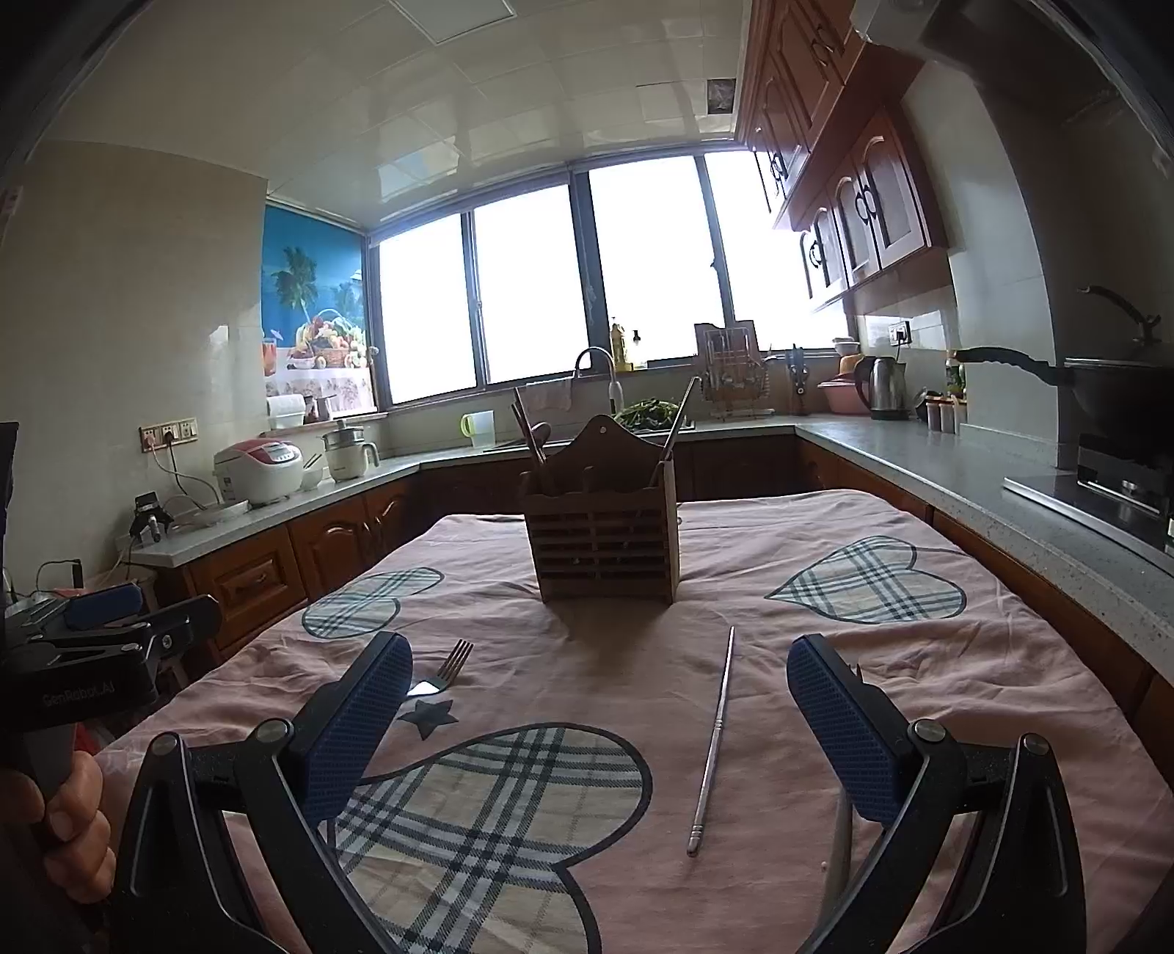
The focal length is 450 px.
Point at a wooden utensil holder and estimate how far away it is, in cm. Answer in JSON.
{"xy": [606, 547], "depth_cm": 44.0}
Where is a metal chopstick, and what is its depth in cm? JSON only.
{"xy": [714, 743], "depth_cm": 23.3}
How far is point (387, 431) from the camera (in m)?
2.372
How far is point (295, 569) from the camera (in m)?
1.076
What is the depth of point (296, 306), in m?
1.740
